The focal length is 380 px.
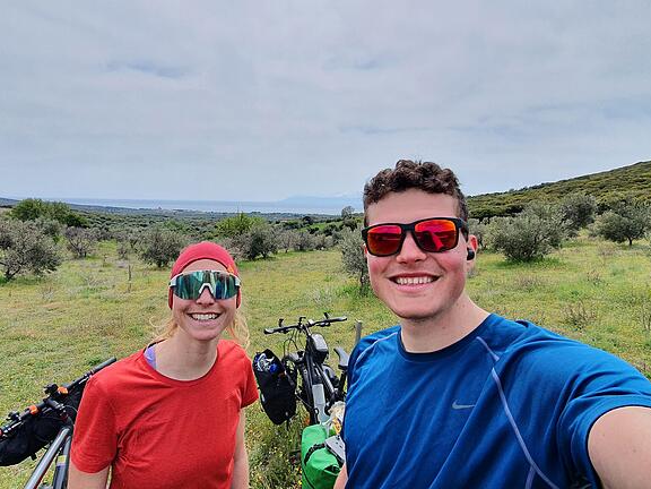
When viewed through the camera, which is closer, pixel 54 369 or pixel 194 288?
pixel 194 288

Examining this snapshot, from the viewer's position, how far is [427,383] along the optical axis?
5.06 ft

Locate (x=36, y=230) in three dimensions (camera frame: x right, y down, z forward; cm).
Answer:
(-1628, -79, 2016)

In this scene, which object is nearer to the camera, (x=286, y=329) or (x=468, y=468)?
(x=468, y=468)

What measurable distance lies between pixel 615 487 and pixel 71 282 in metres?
22.7

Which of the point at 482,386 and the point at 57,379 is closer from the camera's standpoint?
the point at 482,386

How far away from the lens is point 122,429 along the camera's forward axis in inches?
71.2

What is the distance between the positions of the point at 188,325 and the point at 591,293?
14570 mm

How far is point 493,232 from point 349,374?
2190 cm

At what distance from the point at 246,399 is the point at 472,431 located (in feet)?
5.01

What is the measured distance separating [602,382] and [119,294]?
56.3 ft

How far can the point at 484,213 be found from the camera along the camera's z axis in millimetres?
60732

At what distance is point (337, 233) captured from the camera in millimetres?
43335

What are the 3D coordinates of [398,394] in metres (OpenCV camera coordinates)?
(0.29, 0.62, 1.63)

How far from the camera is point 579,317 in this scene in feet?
34.4

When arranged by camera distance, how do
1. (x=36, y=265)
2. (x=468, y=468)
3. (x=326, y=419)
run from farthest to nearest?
(x=36, y=265) > (x=326, y=419) > (x=468, y=468)

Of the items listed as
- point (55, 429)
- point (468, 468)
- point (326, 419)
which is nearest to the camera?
point (468, 468)

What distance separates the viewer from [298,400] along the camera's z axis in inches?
204

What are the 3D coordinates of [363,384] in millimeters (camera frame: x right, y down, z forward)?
(175, 672, 1876)

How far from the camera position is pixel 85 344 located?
9.47m

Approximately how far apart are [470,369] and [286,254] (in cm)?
3357

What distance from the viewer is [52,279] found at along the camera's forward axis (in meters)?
19.4

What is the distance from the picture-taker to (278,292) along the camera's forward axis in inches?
646
